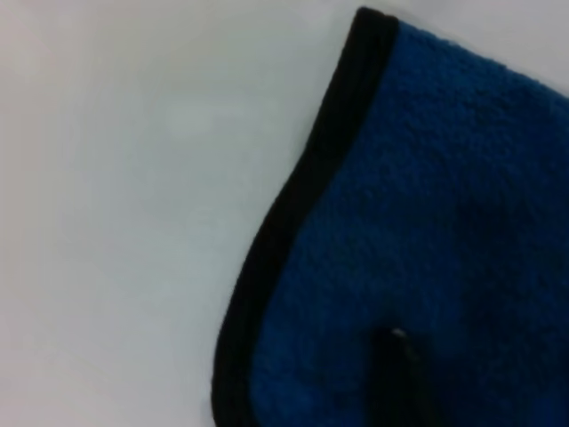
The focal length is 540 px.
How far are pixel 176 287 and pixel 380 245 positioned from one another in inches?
1.89

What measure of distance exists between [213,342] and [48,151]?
58 millimetres

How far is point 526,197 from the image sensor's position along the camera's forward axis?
0.120m

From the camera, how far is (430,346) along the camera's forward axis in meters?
0.122

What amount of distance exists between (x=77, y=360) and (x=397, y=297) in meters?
0.076

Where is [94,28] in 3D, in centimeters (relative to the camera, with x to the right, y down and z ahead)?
(-4.2, -4.3, 12.3)

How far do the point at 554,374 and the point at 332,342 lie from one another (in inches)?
1.94

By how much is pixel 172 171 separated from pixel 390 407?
0.069m

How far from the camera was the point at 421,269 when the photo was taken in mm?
123

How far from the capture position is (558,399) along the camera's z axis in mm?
120

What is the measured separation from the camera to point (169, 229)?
12.6 centimetres

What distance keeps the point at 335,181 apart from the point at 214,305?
4.0 cm

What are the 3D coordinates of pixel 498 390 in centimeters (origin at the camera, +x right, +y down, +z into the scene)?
(4.9, 3.9, 12.2)

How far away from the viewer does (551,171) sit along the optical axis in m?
0.119

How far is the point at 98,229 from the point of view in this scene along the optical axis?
126 mm

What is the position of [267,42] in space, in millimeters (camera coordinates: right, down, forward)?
(-3, -39, 121)

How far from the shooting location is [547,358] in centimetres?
12.1

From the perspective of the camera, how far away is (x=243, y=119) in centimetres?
12.3
